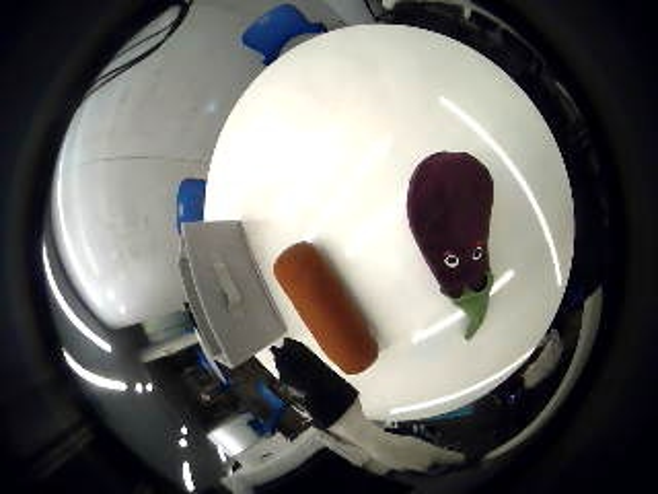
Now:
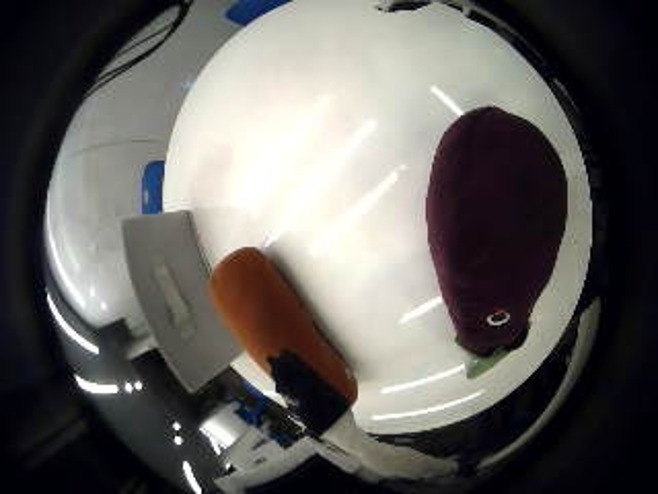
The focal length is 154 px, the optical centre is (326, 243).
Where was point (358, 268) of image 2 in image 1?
[377, 252]
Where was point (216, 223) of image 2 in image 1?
[269, 229]
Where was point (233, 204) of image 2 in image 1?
[287, 215]
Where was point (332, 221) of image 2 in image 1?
[360, 223]
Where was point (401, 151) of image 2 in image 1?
[399, 180]
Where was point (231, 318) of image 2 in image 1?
[295, 285]
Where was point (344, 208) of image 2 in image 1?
[367, 215]
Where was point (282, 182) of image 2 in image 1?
[327, 200]
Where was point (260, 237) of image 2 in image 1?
[309, 237]
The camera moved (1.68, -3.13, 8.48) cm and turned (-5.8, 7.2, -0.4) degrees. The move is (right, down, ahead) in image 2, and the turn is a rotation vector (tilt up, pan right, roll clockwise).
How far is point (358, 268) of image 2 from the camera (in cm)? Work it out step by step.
Match in image 1: (377, 252)
Lens distortion: small
Corrected for the turn = (377, 252) rotated by (5.8, -7.2, 0.4) degrees = (356, 237)
Disparity in y = 237 − 268 = -31 px
Pixels from centre = 237 − 243 = -6 px
Depth = (focal length × move down − pixels from centre × move ahead) ÷ disparity = (154 × (-3.13) − (-6) × 8.48) ÷ (-31) = (-482.02 − (-50.88)) ÷ (-31) = -431.14 ÷ (-31) = 13.9 cm
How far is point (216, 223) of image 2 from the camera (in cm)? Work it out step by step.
Match in image 1: (269, 229)
Lens distortion: too large to triangulate
Depth ≈ 22.3 cm
